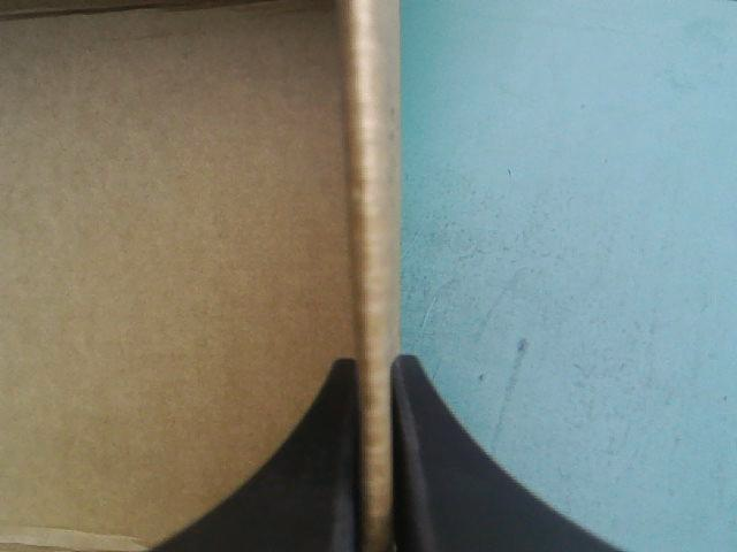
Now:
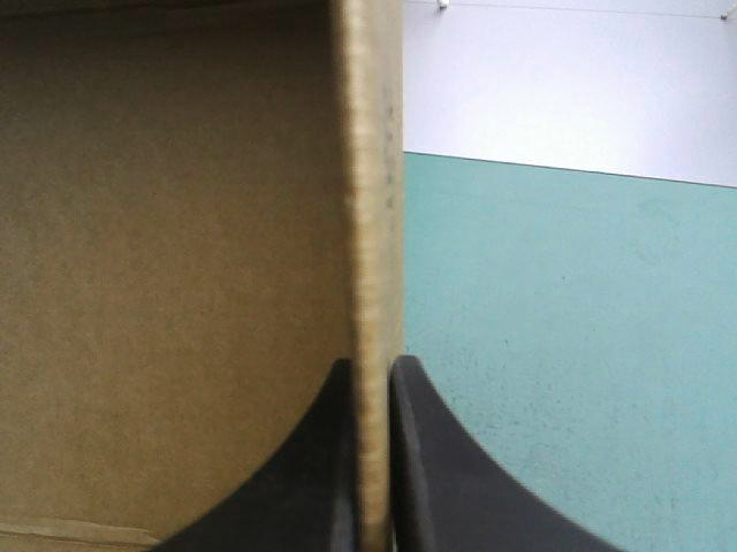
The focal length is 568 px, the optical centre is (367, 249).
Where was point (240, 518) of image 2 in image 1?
on the gripper
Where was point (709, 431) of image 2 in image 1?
[713, 266]
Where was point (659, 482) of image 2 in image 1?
[648, 312]
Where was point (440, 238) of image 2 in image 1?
[454, 66]
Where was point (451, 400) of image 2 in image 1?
[446, 230]
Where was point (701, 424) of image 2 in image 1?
[706, 259]
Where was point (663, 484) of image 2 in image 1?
[652, 314]
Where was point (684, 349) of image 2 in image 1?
[703, 183]
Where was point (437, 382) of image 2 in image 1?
[433, 212]
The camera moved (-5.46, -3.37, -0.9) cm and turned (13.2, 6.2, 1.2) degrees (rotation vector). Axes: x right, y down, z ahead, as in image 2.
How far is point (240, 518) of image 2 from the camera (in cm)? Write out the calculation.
Same point in image 1: it moves with the camera, so can't triangulate
Depth by eye ≈ 6.6 cm
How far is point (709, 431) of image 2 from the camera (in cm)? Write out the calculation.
Same point in image 1: (713, 266)
Lens distortion: small
Without the rotation = (713, 266) rotated by (-13.2, -6.2, -1.2) degrees = (644, 389)
Disparity in x = 644 - 709 = -65 px
Pixels from centre = 644 - 367 = 277 px
Depth = (focal length * move right - pixels from centre * move ahead) / disparity = (568 * (-5.46) - 277 * (-0.9)) / (-65) = (-3101.28 - (-249.3)) / (-65) = -2851.98 / (-65) = 43.9 cm
